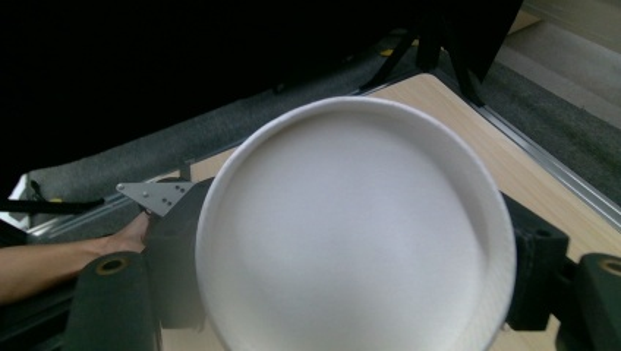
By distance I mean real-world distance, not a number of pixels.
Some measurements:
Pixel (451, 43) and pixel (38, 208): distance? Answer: They're about 1.684 m apart.
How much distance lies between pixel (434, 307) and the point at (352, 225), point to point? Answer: approx 0.027 m
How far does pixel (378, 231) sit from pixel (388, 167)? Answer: Around 0.016 m.
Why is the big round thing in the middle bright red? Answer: It isn't red; it's a pale, off-white colour.
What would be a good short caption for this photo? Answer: Pale round object between dark gripper jaws
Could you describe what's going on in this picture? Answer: A round, pale object with a raised rim fills the middle of the view, with dark gripper parts on either side of it. Behind it is a light wood-grain surface with metal edging, and a person's hand and forearm reach in from the left. Grey carpet and a large black area are visible in the background.
